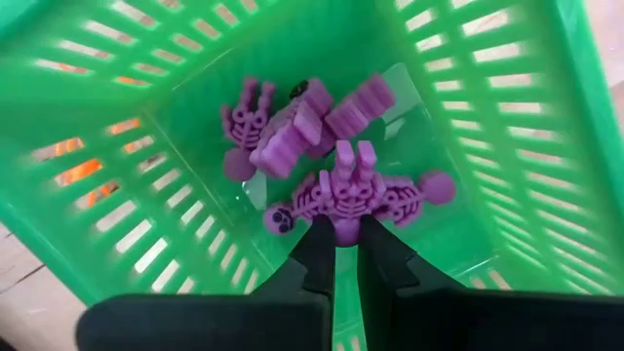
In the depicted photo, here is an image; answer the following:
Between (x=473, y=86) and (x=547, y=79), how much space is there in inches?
0.92

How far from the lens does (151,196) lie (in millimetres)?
94

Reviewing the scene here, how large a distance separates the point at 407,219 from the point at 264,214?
0.049 metres

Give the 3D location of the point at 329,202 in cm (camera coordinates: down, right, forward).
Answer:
(0.7, 0.5, 9.6)

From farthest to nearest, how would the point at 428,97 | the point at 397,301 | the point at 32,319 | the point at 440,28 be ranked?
1. the point at 32,319
2. the point at 428,97
3. the point at 440,28
4. the point at 397,301

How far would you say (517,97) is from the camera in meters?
0.074

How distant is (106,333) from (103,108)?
0.248 feet

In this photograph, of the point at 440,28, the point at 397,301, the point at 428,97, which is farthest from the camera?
the point at 428,97

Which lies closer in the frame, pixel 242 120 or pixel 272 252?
pixel 242 120

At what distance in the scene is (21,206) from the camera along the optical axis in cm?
6.6

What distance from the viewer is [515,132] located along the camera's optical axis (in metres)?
0.082

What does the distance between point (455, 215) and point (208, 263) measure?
3.66 inches

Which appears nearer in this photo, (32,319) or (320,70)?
(320,70)

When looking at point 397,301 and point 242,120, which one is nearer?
point 397,301

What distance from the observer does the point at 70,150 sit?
0.077 metres

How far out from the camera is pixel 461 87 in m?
0.091

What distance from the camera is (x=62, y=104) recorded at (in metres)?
0.079

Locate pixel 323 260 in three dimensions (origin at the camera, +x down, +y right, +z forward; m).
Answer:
(0.019, 0.002, 0.072)

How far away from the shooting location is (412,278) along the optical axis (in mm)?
65

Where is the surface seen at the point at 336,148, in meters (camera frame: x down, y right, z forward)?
(-0.008, 0.006, 0.089)

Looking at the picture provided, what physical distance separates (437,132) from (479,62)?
0.116 ft

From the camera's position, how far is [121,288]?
0.077 metres

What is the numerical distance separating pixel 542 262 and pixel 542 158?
0.156ft
